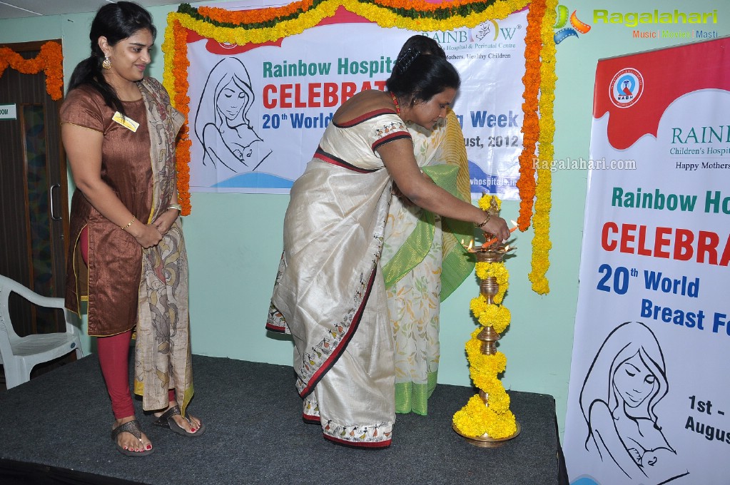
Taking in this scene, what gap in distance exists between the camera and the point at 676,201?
231 centimetres

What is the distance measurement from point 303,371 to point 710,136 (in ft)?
5.89

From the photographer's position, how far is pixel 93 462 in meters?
2.33

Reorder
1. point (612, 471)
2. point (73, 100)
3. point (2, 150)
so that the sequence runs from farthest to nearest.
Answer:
point (2, 150) > point (612, 471) > point (73, 100)

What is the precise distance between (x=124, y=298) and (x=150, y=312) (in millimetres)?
119

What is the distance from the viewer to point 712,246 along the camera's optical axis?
220cm

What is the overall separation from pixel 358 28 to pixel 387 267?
1.36 m

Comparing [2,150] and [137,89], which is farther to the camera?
[2,150]

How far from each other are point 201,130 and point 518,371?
2.27 metres

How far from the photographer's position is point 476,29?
9.57 ft

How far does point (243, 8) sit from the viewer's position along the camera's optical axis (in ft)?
10.9

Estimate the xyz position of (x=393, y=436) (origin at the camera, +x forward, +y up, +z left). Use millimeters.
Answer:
(2516, -835, -123)

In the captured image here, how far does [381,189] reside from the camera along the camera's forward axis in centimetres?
236

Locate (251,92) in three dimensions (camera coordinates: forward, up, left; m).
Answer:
(3.36, 0.86, 0.65)

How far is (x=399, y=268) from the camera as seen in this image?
2.57 m

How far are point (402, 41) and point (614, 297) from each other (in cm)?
164

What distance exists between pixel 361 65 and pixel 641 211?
159cm

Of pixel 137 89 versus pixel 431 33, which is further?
pixel 431 33

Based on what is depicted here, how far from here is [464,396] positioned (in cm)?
298

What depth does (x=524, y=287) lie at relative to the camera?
9.88ft

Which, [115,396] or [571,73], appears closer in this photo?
[115,396]

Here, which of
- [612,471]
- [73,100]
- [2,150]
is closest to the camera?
[73,100]

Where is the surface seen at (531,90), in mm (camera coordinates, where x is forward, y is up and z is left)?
(2814, 732, -802)
